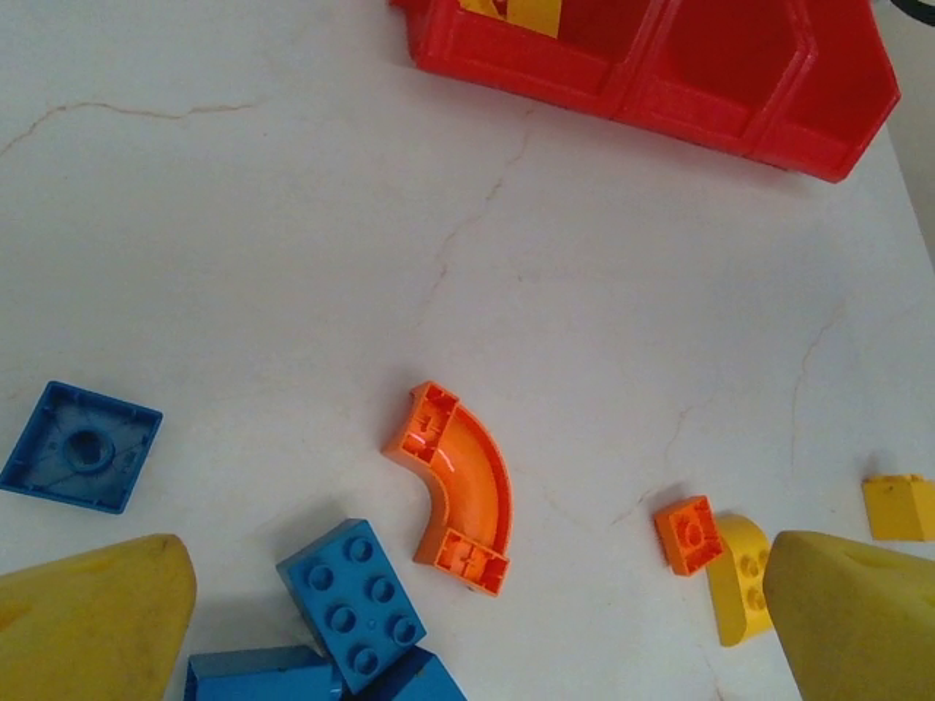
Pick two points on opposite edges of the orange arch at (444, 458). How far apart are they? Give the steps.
True size ~ 8.4 cm
Opposite edges: (423, 383), (482, 591)
Size in the image = sqrt((482 - 423)**2 + (591 - 383)**2) = 216 px
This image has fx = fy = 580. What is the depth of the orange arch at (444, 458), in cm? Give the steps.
Depth = focal length * true size / size in the image = 580 * 8.4 / 216 = 22.6 cm
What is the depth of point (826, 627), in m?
0.078
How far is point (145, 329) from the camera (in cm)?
20.1
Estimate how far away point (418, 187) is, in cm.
27.4
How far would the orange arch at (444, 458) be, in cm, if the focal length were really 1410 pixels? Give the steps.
Depth = focal length * true size / size in the image = 1410 * 8.4 / 216 = 54.8 cm
